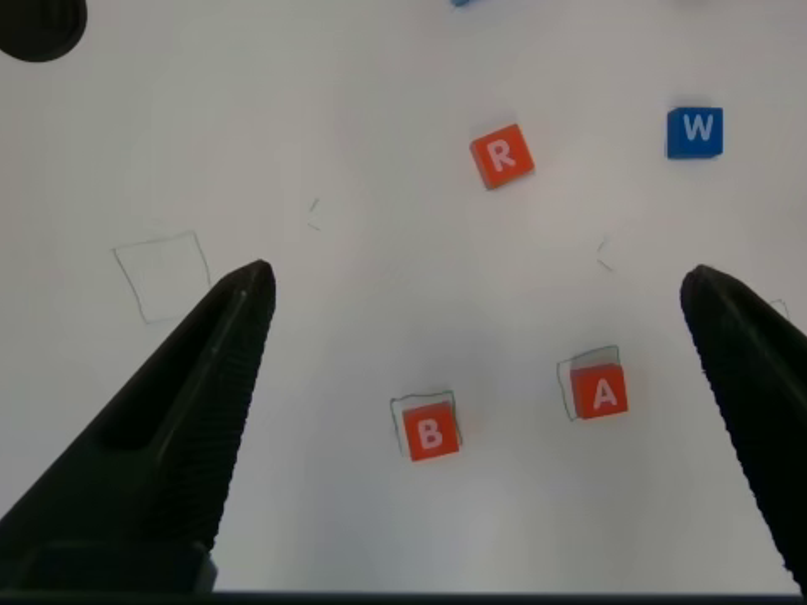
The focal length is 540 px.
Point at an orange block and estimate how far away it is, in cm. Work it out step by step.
Location: (500, 150)
Opposite edges: (477, 167), (525, 146)
Size in pixels = sqrt((525 - 477)^2 + (167 - 146)^2) = 52 px
True size ≈ 3.2 cm
Depth = focal length * true size / size in pixels = 540 * 3.2 / 52 = 33.2 cm
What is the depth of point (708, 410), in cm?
36.2
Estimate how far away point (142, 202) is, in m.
0.324
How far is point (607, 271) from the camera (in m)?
0.352
